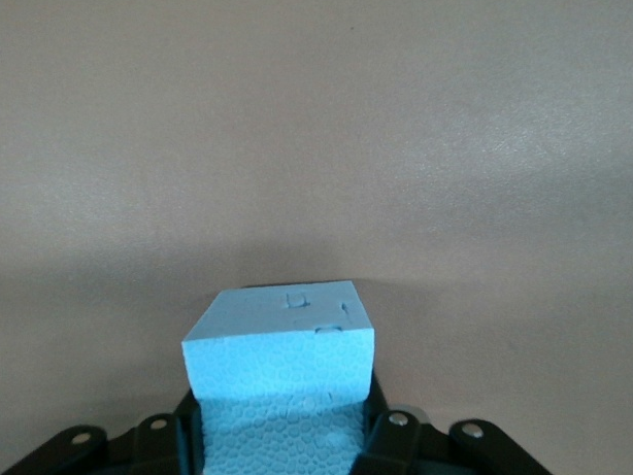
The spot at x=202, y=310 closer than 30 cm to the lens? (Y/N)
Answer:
Y.
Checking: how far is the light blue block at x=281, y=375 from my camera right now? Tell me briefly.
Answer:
12.2 cm or so.
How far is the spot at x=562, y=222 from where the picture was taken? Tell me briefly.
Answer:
Looks like 18.3 cm.
